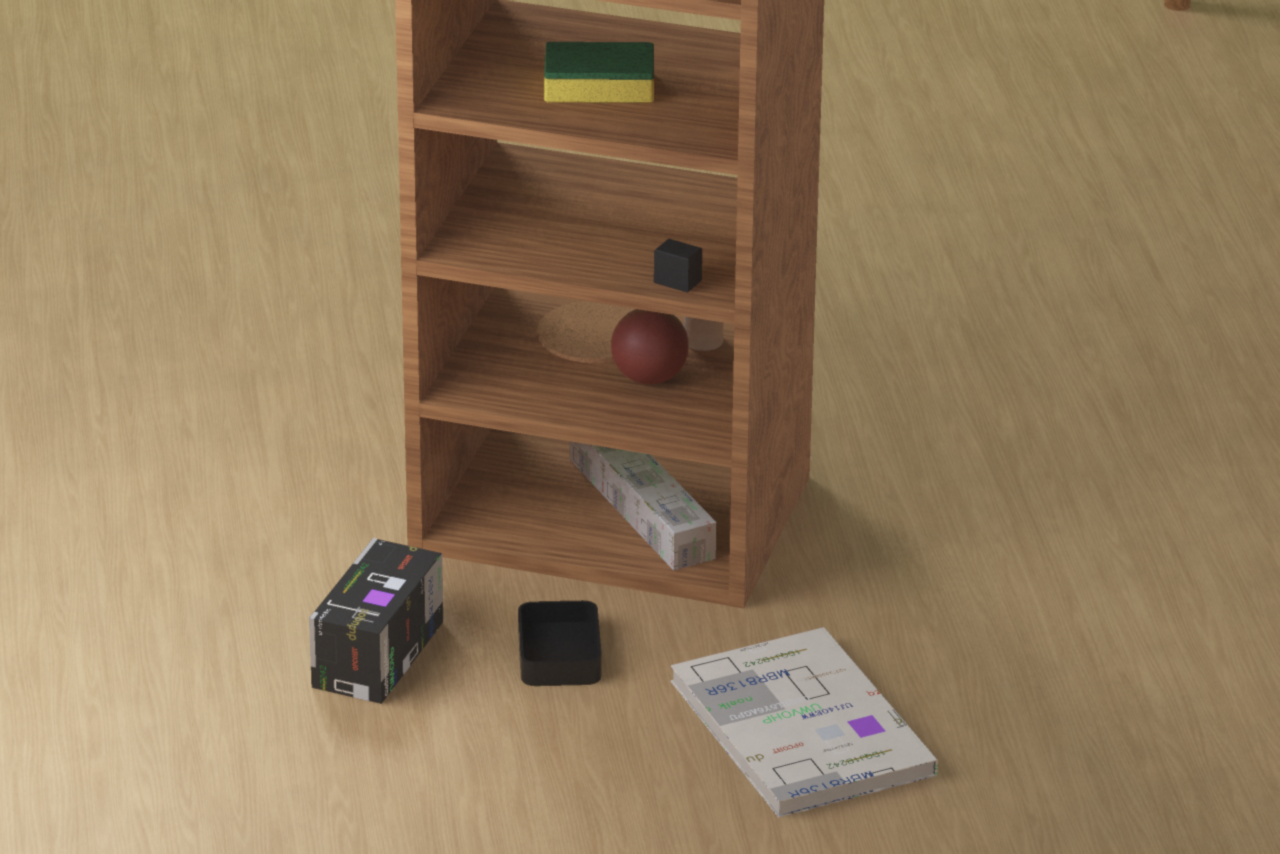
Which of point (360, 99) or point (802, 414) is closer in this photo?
point (802, 414)

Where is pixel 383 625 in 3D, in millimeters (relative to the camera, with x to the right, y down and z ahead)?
(-210, 163, 3851)

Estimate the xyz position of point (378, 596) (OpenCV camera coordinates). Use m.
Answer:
(-0.216, 0.140, 3.887)

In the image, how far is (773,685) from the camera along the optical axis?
12.722 ft

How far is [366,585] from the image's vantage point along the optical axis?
3.901m

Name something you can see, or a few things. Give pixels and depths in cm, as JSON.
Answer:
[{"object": "book", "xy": [803, 722], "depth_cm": 383.3}, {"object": "ball", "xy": [649, 346], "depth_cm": 397.8}]

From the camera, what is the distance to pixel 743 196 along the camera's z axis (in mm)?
3796

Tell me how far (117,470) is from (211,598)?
0.745 ft

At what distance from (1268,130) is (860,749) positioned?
1192mm

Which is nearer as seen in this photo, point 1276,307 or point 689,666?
point 689,666

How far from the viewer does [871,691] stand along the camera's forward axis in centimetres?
387.1

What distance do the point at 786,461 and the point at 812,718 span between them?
31.8 cm

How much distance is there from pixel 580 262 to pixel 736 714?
0.401 m

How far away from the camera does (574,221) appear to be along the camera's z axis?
13.053 ft

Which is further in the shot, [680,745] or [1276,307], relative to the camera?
[1276,307]

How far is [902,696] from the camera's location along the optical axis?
3894mm

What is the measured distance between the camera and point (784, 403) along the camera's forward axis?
158.75 inches

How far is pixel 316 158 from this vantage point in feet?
15.365
